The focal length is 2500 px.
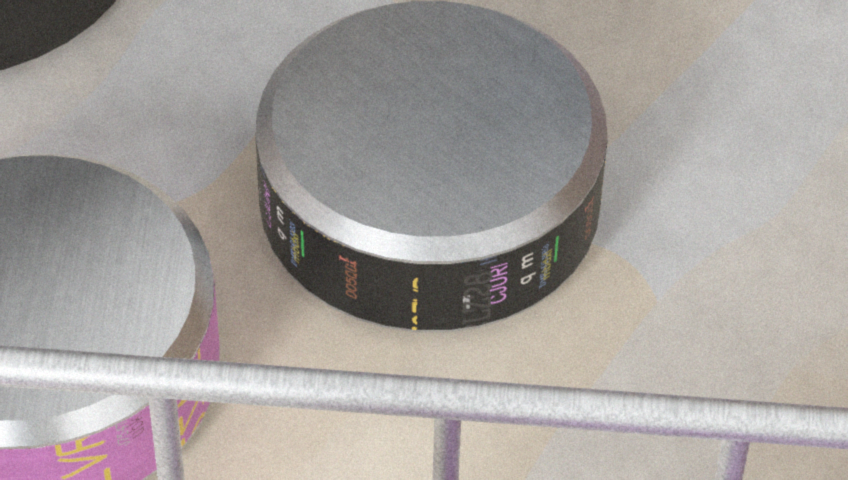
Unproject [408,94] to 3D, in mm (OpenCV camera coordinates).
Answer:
(-4, -35, 604)

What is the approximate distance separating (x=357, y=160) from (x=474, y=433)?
7.0cm

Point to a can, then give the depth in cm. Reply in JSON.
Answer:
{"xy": [430, 165], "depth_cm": 58.9}

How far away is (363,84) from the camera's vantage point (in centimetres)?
60.6

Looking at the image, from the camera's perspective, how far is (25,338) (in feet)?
1.820

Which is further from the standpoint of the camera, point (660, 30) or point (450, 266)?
point (660, 30)

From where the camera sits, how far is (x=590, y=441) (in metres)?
0.582

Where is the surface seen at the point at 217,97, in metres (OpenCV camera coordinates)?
(-0.054, -0.037, 0.650)

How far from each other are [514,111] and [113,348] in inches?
4.57

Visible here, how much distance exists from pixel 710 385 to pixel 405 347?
0.240 ft

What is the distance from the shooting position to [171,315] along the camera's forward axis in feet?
1.836

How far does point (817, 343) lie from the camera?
0.601 metres

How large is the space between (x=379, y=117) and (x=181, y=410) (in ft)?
0.290

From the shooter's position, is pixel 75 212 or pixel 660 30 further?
pixel 660 30

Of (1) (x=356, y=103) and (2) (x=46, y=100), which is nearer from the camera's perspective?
(1) (x=356, y=103)

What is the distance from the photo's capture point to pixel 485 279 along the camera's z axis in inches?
22.99

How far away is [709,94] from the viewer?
0.653m

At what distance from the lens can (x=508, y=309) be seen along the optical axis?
59.6 centimetres
